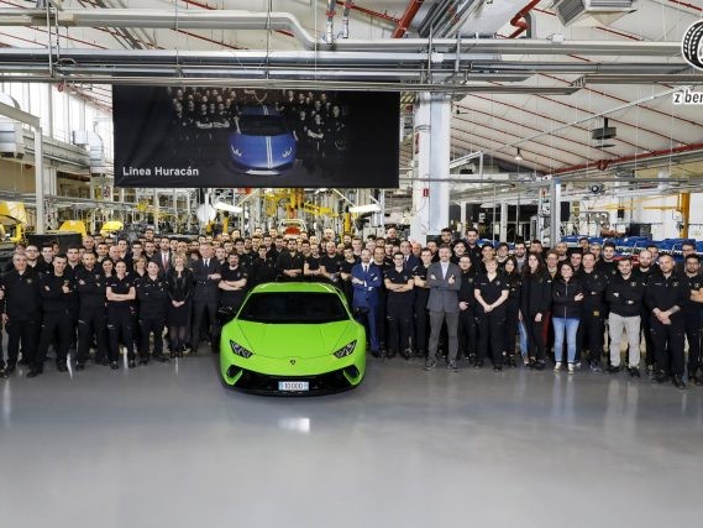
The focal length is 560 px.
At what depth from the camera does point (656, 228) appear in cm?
2632

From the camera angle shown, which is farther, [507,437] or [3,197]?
[3,197]

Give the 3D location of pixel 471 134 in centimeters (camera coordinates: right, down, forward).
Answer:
(495, -539, 2352)

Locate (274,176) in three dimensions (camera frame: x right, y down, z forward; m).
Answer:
(-1.14, -1.30, 8.28)

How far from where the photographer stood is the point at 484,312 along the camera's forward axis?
6.72 meters

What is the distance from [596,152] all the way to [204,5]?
17.3m

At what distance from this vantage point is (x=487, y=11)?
268 inches

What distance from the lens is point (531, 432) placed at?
4.79m

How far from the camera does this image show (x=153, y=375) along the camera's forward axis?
622 centimetres

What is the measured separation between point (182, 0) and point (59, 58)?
3.85 meters

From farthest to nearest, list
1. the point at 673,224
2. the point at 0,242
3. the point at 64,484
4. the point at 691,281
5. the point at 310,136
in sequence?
the point at 673,224, the point at 0,242, the point at 310,136, the point at 691,281, the point at 64,484

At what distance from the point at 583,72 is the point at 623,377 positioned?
13.4ft

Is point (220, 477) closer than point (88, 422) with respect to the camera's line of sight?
Yes

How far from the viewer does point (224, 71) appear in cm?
713

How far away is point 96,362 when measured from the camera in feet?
21.8

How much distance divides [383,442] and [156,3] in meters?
8.83

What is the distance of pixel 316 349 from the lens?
5.37 m

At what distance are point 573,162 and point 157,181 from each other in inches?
850

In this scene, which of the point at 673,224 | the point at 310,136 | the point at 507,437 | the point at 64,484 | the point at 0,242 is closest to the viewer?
the point at 64,484

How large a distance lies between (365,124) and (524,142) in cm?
1679

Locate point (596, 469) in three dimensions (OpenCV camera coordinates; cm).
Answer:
(175, 147, 410)

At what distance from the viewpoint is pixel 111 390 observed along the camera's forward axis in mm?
5654

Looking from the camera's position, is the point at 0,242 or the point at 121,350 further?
the point at 0,242
